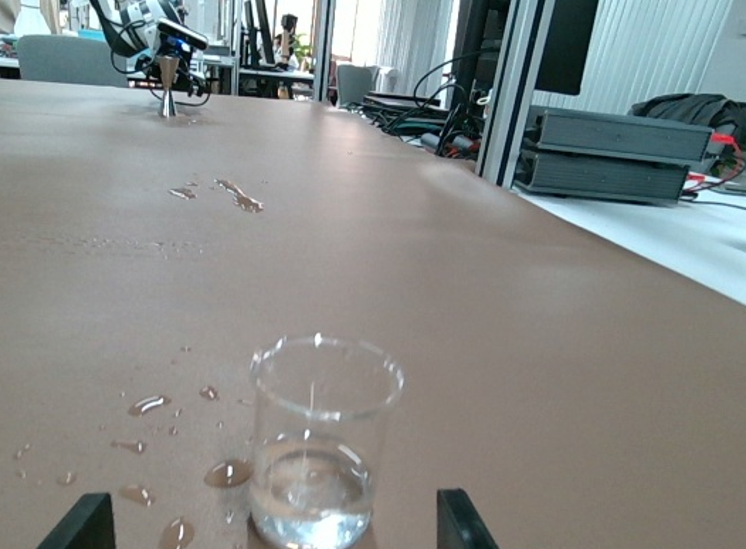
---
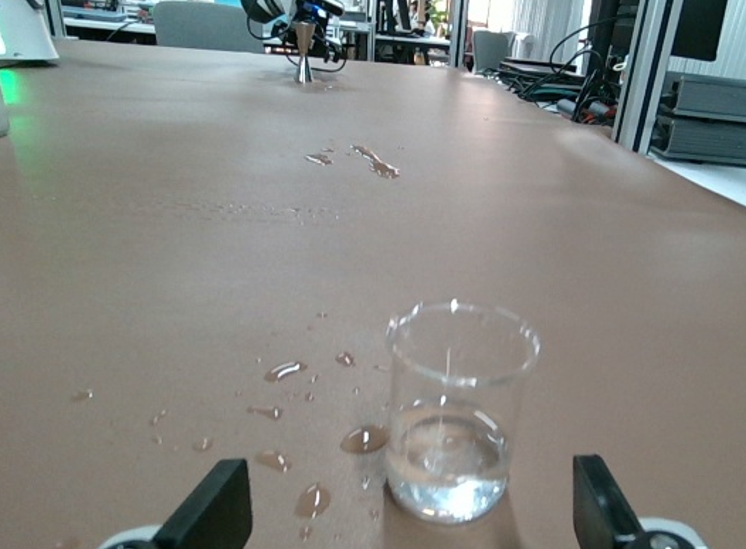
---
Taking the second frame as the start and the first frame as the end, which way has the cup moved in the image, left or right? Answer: Left
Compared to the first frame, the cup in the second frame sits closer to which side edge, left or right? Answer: Right
